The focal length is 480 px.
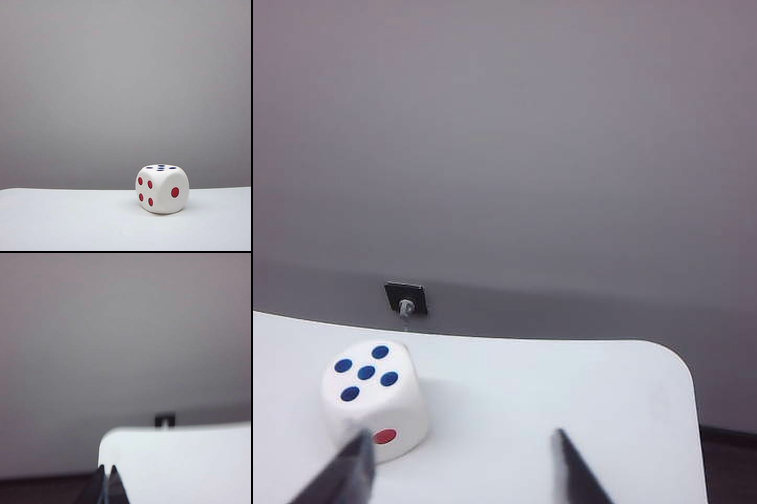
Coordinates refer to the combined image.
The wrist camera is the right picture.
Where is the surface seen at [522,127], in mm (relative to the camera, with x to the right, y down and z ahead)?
(27, -193, 739)

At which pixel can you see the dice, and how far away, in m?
(374, 397), 0.410 m

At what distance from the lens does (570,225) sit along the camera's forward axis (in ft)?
2.76

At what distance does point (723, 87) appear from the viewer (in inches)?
25.10

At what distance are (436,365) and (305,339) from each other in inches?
6.63

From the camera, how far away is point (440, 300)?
1.05 meters

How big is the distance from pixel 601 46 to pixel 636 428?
48.0 centimetres

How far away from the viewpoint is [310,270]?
1.08 m

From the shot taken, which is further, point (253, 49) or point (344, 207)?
point (344, 207)

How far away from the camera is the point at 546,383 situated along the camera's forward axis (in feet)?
1.67

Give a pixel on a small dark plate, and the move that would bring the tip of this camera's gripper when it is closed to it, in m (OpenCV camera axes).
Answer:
(401, 294), offset (-0.222, 0.058, 0.967)

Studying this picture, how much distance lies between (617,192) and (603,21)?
0.860 ft

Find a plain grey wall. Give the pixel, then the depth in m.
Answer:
(587, 158), 0.750 m

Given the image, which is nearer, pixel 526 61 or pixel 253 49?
pixel 526 61

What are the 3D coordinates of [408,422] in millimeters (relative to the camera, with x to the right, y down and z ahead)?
(-87, 155, 435)

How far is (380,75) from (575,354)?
0.51 meters

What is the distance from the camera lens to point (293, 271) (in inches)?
42.97

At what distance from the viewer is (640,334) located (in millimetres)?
976

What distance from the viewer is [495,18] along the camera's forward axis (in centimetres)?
64.7
